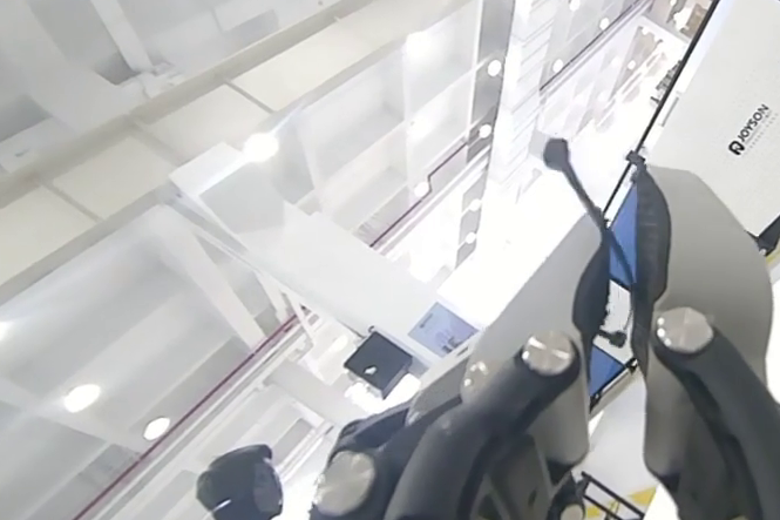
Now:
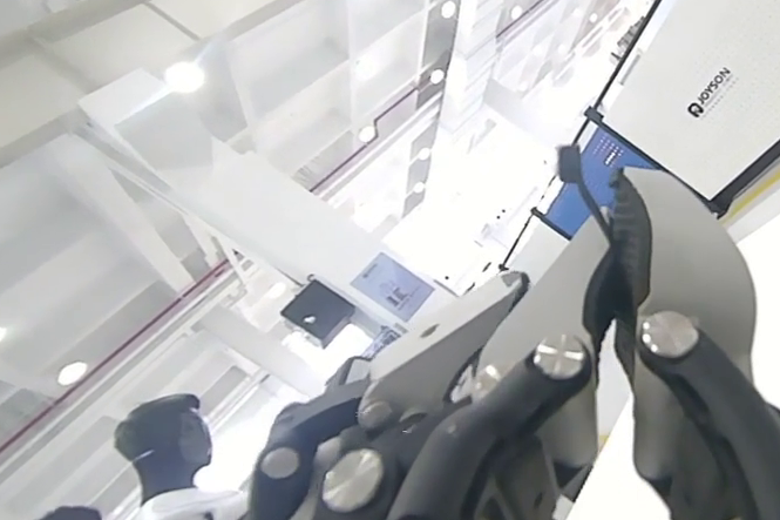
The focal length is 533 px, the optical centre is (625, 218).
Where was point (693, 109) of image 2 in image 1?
[734, 147]
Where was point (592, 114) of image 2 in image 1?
[634, 157]
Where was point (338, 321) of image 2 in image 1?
[396, 371]
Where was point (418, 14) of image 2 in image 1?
[466, 75]
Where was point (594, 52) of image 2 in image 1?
[633, 97]
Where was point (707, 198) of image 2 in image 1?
[755, 235]
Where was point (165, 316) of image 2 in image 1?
[240, 371]
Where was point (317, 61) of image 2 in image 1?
[375, 124]
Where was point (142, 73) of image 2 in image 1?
[224, 146]
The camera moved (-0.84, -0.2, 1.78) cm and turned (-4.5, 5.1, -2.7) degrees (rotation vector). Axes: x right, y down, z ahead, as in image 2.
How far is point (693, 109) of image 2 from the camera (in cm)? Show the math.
Match in image 1: (734, 147)
Lens distortion: small
Without the rotation = (734, 147) rotated by (4.5, -5.1, 2.7) degrees = (691, 109)
Shift in x = 691 − 693 = -2 px, too small to triangulate
Estimated depth ≈ 282.6 cm
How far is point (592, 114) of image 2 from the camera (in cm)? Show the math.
Match in image 1: (634, 157)
Lens distortion: small
Without the rotation = (634, 157) rotated by (4.5, -5.1, 2.7) degrees = (590, 113)
Shift in x = 590 − 592 = -2 px, too small to triangulate
Estimated depth ≈ 316.6 cm
